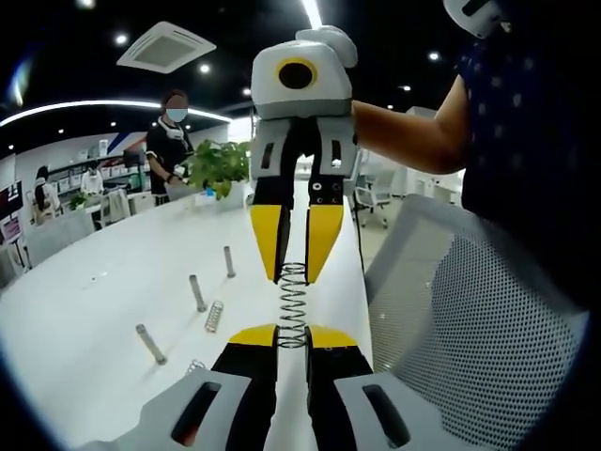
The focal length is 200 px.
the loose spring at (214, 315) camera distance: 243mm
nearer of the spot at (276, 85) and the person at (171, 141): The spot at (276, 85)
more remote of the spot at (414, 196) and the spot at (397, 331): The spot at (414, 196)
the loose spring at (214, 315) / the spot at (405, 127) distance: 380mm
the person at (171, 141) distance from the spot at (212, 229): 1099mm
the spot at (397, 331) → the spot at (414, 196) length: 201mm
